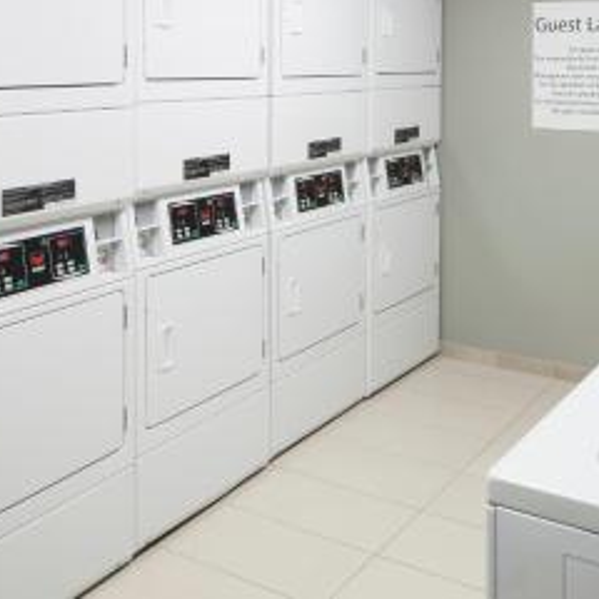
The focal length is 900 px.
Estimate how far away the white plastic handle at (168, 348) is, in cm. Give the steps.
Edge pixels: (168, 324), (166, 373)
True size ≈ 15.8 cm
Size in pixels = sqrt((168 - 166)^2 + (373 - 324)^2) = 49 px
Distance = focal length * true size / size in pixels = 900 * 15.8 / 49 = 290.2 cm
